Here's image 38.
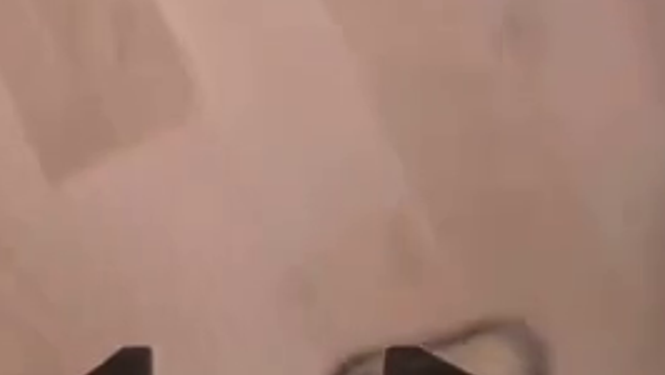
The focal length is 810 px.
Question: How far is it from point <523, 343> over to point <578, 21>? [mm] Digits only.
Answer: 105

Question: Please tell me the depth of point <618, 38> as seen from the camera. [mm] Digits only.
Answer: 286

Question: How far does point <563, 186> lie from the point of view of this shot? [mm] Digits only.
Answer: 275

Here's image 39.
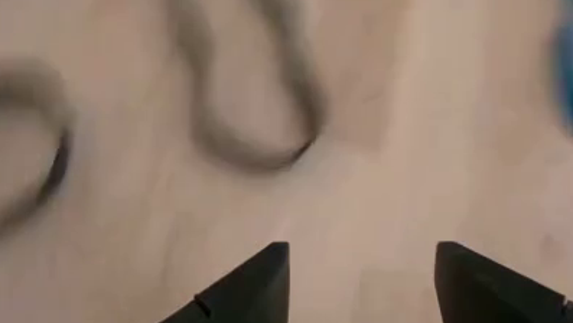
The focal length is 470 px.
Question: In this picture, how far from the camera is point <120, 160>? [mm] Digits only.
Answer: 185

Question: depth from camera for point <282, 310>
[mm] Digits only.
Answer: 93

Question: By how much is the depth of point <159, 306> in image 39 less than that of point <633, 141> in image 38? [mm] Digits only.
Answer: 110

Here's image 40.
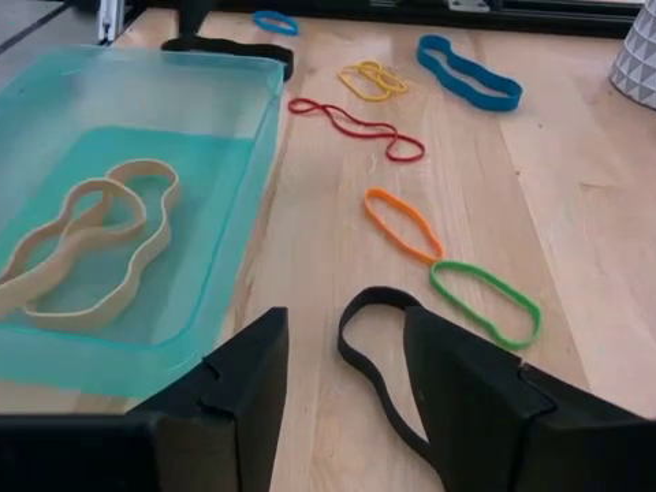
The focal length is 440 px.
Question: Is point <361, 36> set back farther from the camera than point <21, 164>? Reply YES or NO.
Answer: YES

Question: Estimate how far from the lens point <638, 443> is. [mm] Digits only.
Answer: 43

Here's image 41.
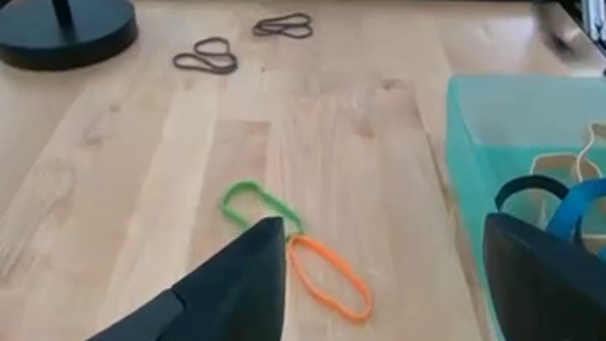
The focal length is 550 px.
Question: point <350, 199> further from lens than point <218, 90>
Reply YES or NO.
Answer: NO

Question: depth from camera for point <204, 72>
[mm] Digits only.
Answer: 557

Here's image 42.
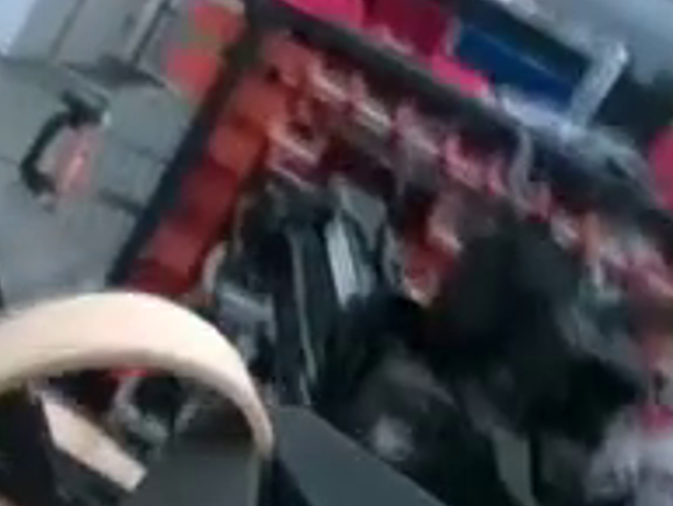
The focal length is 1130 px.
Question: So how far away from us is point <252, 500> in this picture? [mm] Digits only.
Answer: 83

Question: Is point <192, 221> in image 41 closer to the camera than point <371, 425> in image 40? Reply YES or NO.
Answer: NO

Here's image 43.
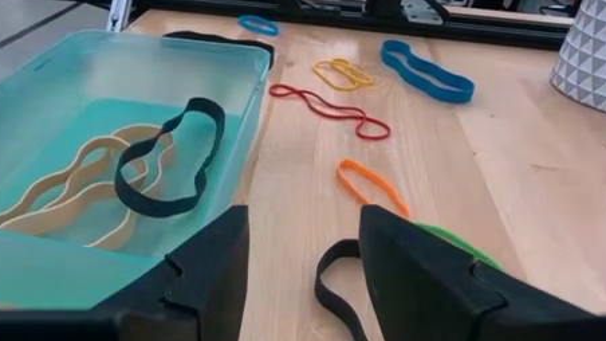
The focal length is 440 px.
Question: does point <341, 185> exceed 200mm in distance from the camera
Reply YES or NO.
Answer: YES

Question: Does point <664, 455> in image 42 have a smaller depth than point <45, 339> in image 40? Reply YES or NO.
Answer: NO

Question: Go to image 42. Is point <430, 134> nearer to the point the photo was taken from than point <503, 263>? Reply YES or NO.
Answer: NO

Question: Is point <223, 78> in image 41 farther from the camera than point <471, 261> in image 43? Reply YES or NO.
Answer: YES

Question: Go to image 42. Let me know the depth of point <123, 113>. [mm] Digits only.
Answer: 2668

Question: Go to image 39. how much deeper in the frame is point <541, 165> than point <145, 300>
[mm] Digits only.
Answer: 65

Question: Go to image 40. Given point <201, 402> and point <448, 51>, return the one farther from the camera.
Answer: point <448, 51>

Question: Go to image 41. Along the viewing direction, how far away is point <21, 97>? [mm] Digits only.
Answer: 520

